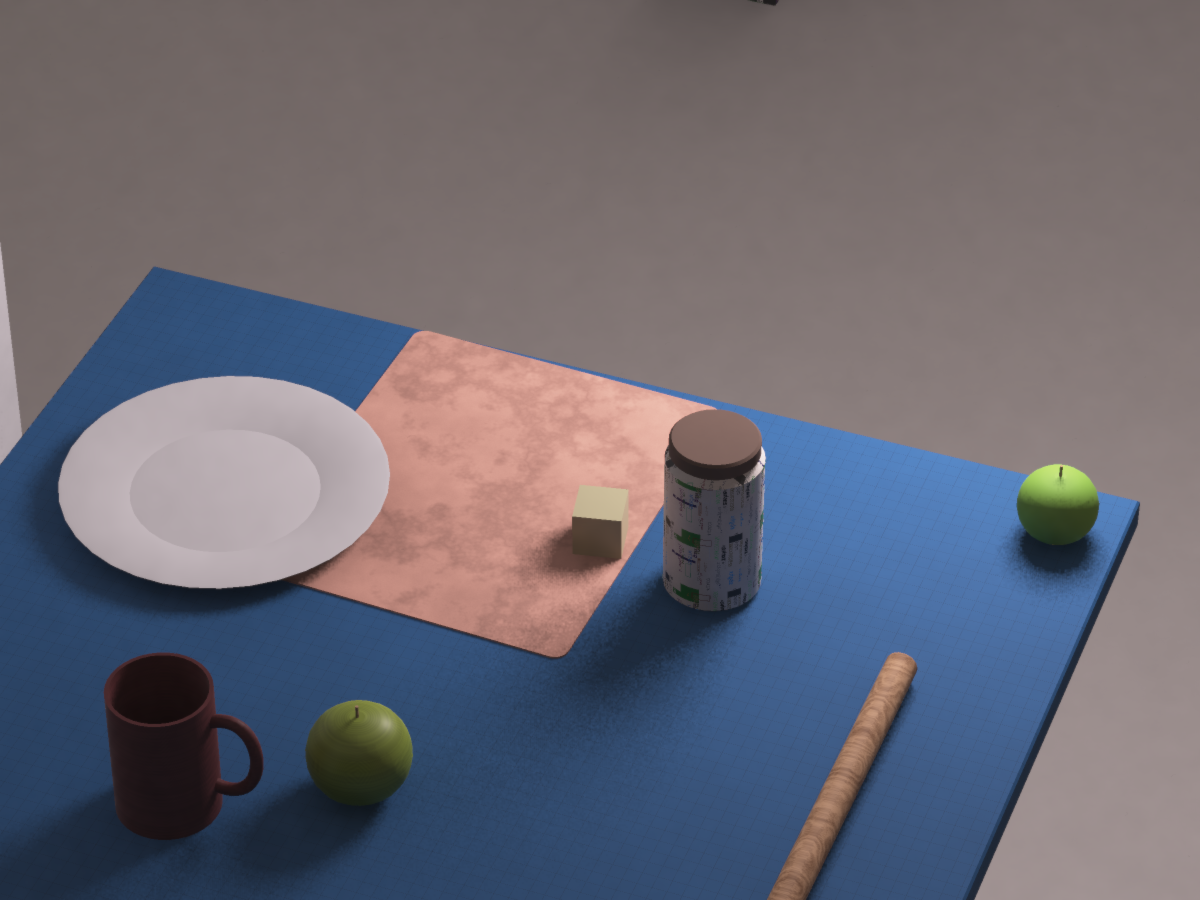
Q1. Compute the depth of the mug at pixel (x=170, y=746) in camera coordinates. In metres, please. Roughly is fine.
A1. 2.9

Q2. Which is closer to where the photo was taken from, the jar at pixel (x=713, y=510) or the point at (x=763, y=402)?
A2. jar at pixel (x=713, y=510)

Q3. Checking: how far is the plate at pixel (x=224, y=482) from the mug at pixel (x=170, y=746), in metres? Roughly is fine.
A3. 0.4

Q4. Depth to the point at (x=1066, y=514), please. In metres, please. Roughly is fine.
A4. 3.2

